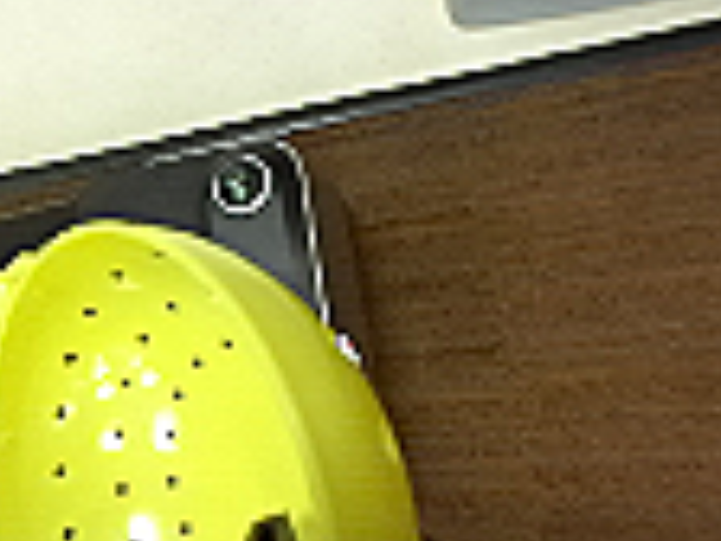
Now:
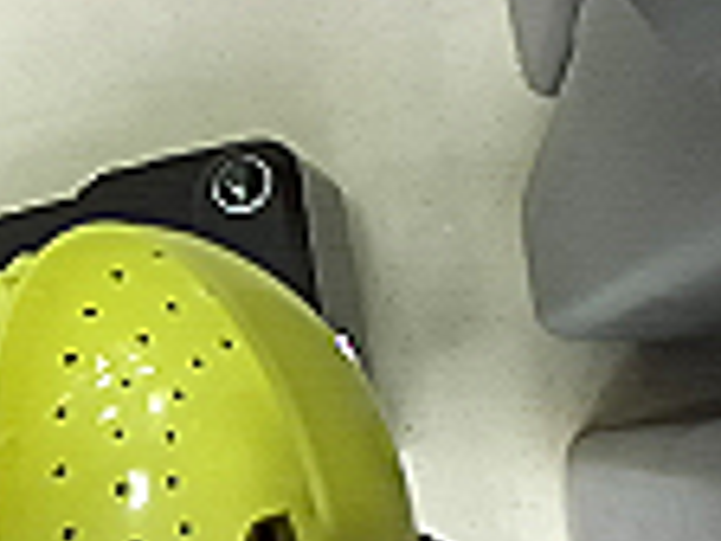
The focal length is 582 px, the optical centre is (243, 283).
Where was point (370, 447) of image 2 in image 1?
on the gripper
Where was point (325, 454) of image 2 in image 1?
on the gripper
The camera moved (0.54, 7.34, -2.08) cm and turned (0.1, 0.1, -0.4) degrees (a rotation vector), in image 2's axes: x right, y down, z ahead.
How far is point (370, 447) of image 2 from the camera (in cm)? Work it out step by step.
Same point in image 1: it moves with the camera, so can't triangulate
Estimated depth: about 13.8 cm
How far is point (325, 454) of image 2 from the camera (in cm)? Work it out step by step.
Same point in image 1: it moves with the camera, so can't triangulate
Estimated depth: about 12.8 cm
